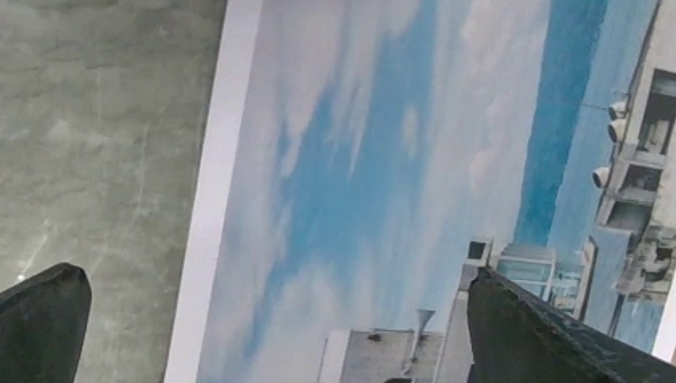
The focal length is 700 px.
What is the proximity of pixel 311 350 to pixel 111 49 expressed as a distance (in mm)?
165

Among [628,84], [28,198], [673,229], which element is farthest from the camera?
[673,229]

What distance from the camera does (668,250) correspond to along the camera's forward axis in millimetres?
406

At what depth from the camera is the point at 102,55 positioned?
27.6cm

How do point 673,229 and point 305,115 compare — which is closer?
point 305,115

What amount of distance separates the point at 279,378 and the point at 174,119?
0.435 feet

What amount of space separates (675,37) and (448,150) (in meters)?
0.14

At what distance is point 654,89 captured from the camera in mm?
378

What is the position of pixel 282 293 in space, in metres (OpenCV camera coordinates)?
(-0.026, 0.047, 0.322)

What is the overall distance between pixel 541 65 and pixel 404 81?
75 mm

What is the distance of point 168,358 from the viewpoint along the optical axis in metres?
0.31

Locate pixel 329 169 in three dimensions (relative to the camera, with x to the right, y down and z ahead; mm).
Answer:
(-4, -10, 318)

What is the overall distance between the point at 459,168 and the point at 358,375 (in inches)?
4.50

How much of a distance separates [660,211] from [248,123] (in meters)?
0.24

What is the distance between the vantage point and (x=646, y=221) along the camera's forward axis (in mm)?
395

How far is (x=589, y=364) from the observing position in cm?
9.3

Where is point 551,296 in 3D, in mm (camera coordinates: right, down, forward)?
(115, 57, 382)

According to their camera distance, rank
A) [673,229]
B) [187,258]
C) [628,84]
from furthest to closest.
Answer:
[673,229] → [628,84] → [187,258]

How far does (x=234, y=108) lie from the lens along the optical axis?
29.6 centimetres

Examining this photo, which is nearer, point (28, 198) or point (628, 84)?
point (28, 198)

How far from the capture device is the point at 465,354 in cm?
36.8

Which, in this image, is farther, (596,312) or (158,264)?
(596,312)

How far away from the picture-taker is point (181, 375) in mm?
312
